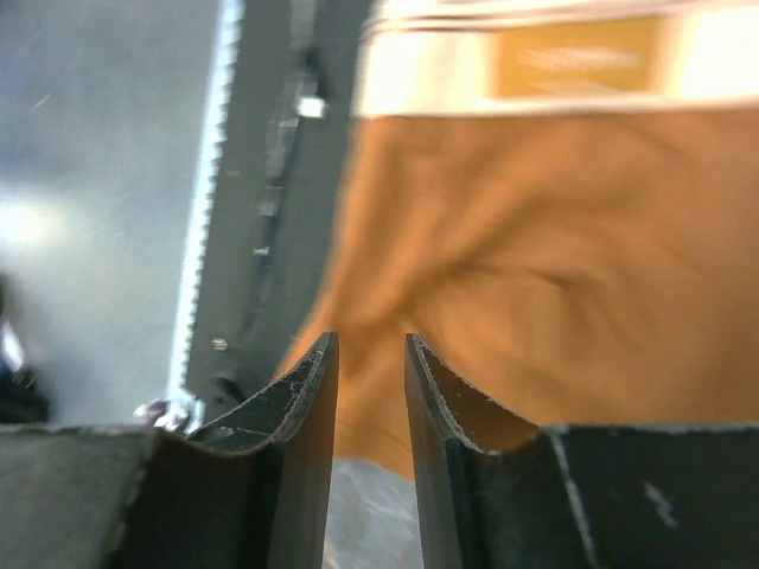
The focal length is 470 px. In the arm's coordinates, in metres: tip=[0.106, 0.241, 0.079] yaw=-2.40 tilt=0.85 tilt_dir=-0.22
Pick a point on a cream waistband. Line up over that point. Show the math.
Cream waistband: at (425, 59)
Spot straight below the gripper: (454, 306)
Offset right in the picture ≈ -0.003 m
Offset up in the picture ≈ 0.095 m
Picture right, in the arm's axes = (cos(yaw), sin(yaw)) = (cos(-2.40), sin(-2.40)) = (-0.737, -0.675)
Picture up, in the arm's axes = (-sin(yaw), cos(yaw)) = (0.675, -0.737)
Move = offset right · picture right + offset up · picture up = -0.003 · (-0.737, -0.675) + 0.095 · (0.675, -0.737) = (0.066, -0.068) m
Target = tip + move = (0.106, 0.241) + (0.066, -0.068) = (0.172, 0.173) m
Distance to move = √(0.066² + (-0.068)²) = 0.095 m
Lined up before the move (within 0.02 m)? 0.095 ≥ 0.02, so no
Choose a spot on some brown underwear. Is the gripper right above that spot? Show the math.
Brown underwear: at (571, 255)
Spot straight below the gripper: (454, 306)
Offset right in the picture ≈ 0.047 m
Offset up in the picture ≈ 0.026 m
Picture right, in the arm's axes = (cos(yaw), sin(yaw)) = (cos(-2.40), sin(-2.40)) = (-0.737, -0.675)
Picture up, in the arm's axes = (-sin(yaw), cos(yaw)) = (0.675, -0.737)
Move = offset right · picture right + offset up · picture up = 0.047 · (-0.737, -0.675) + 0.026 · (0.675, -0.737) = (-0.017, -0.051) m
Target = tip + move = (0.106, 0.241) + (-0.017, -0.051) = (0.089, 0.190) m
Distance to move = √((-0.017)² + (-0.051)²) = 0.054 m
Lined up (within 0.02 m)? 0.054 ≥ 0.02, so no
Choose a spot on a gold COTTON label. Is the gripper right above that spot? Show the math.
Gold COTTON label: at (597, 58)
Spot straight below the gripper: (454, 306)
Offset right in the picture ≈ 0.050 m
Offset up in the picture ≈ 0.092 m
Picture right, in the arm's axes = (cos(yaw), sin(yaw)) = (cos(-2.40), sin(-2.40)) = (-0.737, -0.675)
Picture up, in the arm's axes = (-sin(yaw), cos(yaw)) = (0.675, -0.737)
Move = offset right · picture right + offset up · picture up = 0.050 · (-0.737, -0.675) + 0.092 · (0.675, -0.737) = (0.025, -0.102) m
Target = tip + move = (0.106, 0.241) + (0.025, -0.102) = (0.131, 0.139) m
Distance to move = √(0.025² + (-0.102)²) = 0.105 m
Lined up (within 0.02 m)? 0.105 ≥ 0.02, so no
